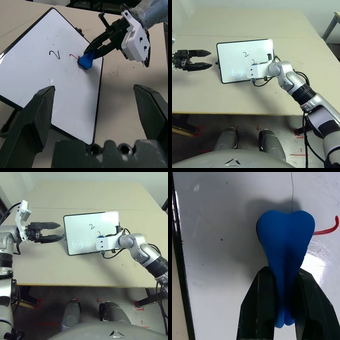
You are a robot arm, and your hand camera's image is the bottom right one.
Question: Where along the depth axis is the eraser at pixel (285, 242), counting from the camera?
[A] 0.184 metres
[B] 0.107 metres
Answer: [B] 0.107 metres

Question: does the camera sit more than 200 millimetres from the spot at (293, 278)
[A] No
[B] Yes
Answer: [A] No

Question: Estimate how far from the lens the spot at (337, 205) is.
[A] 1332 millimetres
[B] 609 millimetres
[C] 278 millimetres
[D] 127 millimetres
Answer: [D] 127 millimetres

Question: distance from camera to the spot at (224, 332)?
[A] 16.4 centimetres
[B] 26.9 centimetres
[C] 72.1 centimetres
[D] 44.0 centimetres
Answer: [A] 16.4 centimetres

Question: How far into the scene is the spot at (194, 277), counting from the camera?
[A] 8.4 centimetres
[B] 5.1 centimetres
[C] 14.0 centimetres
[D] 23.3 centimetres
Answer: [C] 14.0 centimetres

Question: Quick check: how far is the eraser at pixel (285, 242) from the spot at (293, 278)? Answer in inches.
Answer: 0.9 inches

